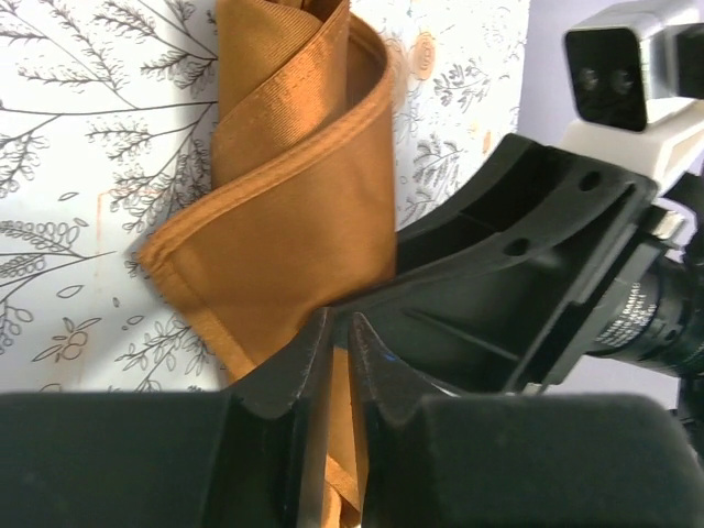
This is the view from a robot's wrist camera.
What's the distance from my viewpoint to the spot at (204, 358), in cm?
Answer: 17.0 centimetres.
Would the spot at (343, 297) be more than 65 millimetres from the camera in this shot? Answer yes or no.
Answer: Yes.
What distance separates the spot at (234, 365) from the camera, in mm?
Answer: 163 millimetres.
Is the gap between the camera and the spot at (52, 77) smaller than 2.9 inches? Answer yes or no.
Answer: No.
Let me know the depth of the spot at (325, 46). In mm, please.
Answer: I'd say 127 millimetres.
